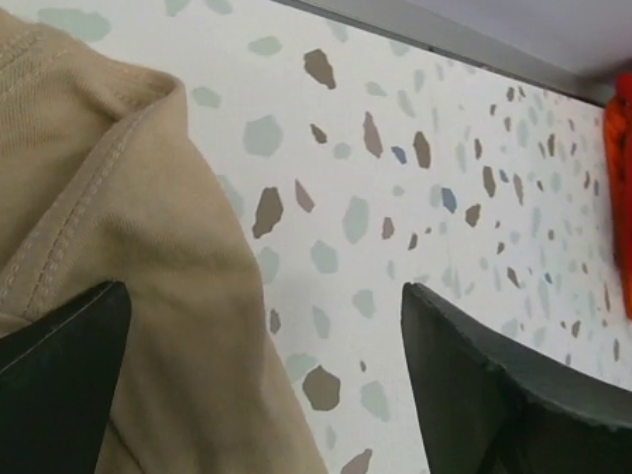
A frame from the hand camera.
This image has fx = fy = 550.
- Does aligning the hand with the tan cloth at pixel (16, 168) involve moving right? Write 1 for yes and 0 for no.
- 0
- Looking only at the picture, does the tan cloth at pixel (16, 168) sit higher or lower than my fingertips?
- higher
